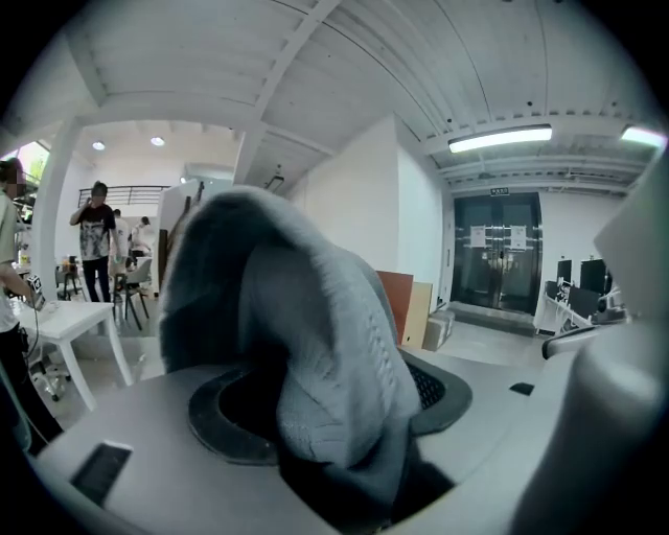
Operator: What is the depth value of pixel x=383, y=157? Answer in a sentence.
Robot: Relative to the camera, pixel x=383, y=157 sits at a depth of 1.53 meters.
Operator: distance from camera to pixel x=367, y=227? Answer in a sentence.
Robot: Pixel x=367, y=227 has a depth from the camera of 1.76 meters.
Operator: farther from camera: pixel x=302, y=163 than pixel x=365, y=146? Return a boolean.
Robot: True
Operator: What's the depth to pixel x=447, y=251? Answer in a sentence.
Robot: The range from the camera to pixel x=447, y=251 is 2.93 meters.
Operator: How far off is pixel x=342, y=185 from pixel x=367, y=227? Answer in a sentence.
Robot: The straight-line distance between pixel x=367, y=227 and pixel x=342, y=185 is 0.83 meters.
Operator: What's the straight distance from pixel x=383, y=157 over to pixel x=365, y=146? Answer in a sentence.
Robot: The distance from pixel x=383, y=157 to pixel x=365, y=146 is 0.40 meters.
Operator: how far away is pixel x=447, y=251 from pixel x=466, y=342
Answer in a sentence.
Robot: The estimated distance from pixel x=447, y=251 to pixel x=466, y=342 is 1.89 meters.
